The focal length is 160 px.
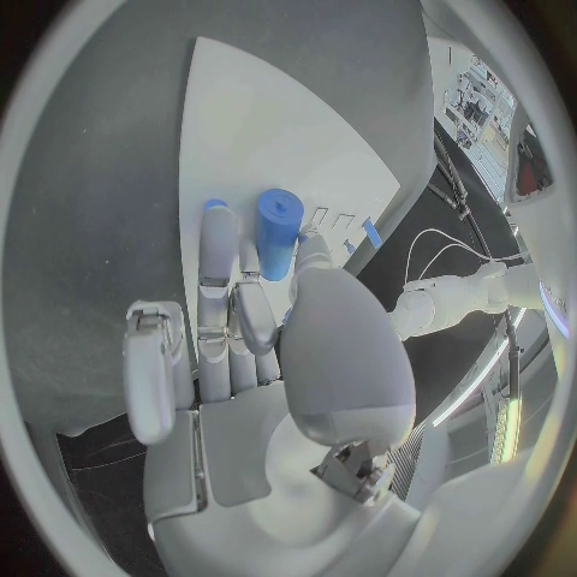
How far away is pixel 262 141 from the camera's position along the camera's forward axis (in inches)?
3.19

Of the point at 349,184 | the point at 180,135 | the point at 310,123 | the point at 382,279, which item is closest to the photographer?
the point at 180,135

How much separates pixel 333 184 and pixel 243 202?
0.312 feet

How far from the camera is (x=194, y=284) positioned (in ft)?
0.42

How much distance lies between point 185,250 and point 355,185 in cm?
18.6

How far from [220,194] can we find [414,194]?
59.6 cm

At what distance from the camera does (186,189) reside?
7.5 cm

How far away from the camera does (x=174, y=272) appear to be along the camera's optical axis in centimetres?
11.2

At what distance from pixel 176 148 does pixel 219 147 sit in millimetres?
23

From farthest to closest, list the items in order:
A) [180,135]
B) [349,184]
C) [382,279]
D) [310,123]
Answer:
[382,279], [349,184], [310,123], [180,135]

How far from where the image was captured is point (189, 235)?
0.10 m

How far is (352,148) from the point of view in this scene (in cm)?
12.2

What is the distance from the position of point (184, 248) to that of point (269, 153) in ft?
0.25

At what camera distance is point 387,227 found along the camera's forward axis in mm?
455

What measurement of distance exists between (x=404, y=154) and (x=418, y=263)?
22.11 inches

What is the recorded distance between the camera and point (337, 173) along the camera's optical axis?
137 millimetres

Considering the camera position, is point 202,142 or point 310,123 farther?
point 310,123

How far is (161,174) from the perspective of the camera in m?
0.06

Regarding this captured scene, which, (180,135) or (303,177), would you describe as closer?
(180,135)

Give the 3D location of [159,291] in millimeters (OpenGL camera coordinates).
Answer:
(-102, -2, -112)

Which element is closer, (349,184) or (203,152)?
(203,152)

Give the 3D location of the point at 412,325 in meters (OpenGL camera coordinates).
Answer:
(0.306, -0.070, -0.304)

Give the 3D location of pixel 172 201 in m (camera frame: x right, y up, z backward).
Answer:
(-0.064, 0.040, -0.076)
